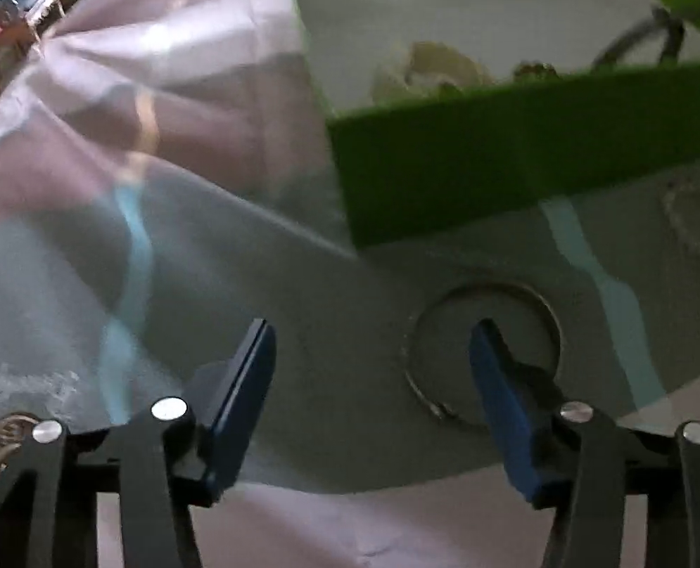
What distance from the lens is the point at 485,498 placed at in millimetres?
131

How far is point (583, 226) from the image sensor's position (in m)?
0.176

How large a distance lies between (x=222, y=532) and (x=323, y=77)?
9.55 inches

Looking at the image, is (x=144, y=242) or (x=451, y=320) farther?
(x=144, y=242)

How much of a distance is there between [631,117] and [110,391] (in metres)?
0.251

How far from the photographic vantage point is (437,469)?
13.9 centimetres

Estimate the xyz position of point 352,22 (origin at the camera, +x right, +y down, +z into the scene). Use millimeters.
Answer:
(0, -185, 268)

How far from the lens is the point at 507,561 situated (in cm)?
11.8

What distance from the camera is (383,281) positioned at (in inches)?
6.90

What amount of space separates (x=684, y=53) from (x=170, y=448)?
1.192 ft

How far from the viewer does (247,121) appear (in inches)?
9.36

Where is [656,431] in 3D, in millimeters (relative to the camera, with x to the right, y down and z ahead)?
(116, 63, 130)

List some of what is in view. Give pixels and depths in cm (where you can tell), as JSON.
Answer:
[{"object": "dark band", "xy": [644, 39]}, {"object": "silver bangle", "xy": [422, 334]}, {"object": "green open box", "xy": [545, 144], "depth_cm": 14.9}]

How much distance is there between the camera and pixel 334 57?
0.821 feet

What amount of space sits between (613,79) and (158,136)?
0.817 feet

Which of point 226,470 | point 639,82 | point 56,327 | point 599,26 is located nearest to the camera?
point 226,470

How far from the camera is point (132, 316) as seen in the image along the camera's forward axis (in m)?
0.179

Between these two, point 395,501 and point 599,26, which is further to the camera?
point 599,26
